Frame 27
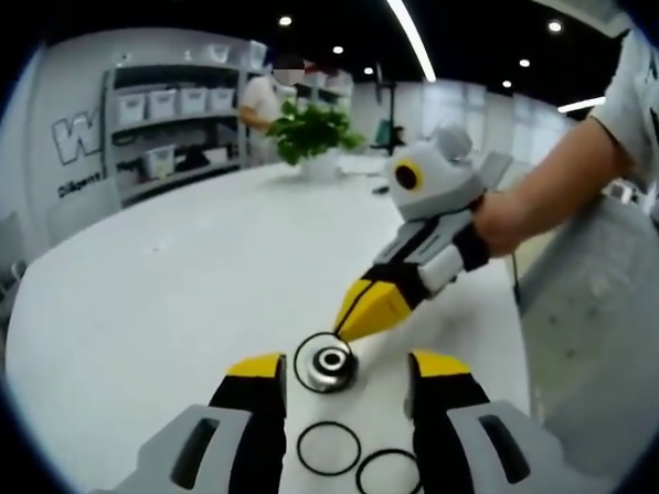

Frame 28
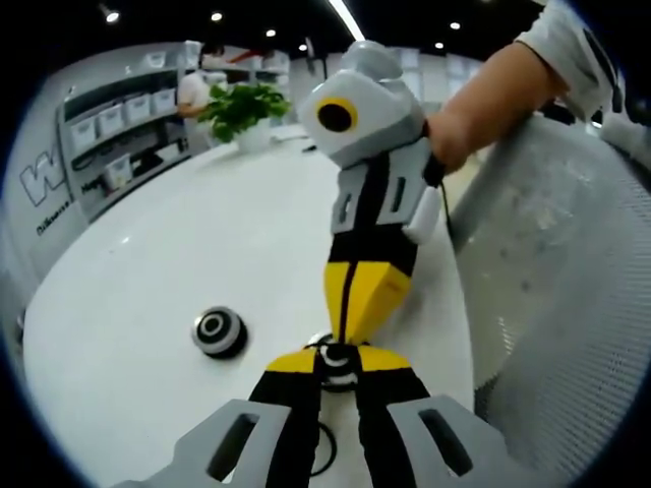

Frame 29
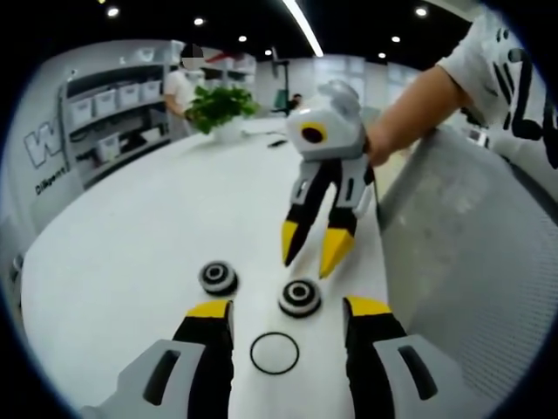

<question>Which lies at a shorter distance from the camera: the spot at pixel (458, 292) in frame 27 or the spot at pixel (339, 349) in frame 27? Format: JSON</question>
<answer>{"result": "spot at pixel (339, 349) in frame 27"}</answer>
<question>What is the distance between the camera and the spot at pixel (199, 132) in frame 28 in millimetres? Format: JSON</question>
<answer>{"result_mm": 1741}</answer>
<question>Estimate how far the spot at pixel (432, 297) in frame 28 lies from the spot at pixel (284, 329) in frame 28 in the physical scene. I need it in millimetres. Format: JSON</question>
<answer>{"result_mm": 127}</answer>
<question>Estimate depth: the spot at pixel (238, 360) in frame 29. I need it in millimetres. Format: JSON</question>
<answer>{"result_mm": 124}</answer>
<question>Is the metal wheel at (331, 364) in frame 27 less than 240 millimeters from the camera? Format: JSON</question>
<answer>{"result": true}</answer>
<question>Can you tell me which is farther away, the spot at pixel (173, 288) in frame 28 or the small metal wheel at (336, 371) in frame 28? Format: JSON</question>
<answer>{"result": "spot at pixel (173, 288) in frame 28"}</answer>
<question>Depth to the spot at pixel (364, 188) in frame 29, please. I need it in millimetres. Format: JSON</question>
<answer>{"result_mm": 170}</answer>
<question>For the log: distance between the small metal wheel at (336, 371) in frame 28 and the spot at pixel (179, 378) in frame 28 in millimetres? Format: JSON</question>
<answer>{"result_mm": 125}</answer>
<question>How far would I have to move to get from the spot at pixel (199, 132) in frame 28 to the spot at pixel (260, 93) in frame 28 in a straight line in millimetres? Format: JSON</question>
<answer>{"result_mm": 1759}</answer>
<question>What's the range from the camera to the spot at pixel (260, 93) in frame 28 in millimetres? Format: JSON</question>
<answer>{"result_mm": 603}</answer>
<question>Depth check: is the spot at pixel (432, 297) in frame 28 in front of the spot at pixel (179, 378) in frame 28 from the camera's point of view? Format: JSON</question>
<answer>{"result": false}</answer>
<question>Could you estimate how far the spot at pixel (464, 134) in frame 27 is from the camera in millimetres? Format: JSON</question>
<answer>{"result_mm": 160}</answer>
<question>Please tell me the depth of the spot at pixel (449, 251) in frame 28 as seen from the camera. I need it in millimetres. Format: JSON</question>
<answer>{"result_mm": 217}</answer>
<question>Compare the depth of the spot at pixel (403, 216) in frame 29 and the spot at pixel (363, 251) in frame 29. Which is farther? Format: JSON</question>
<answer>{"result": "spot at pixel (403, 216) in frame 29"}</answer>
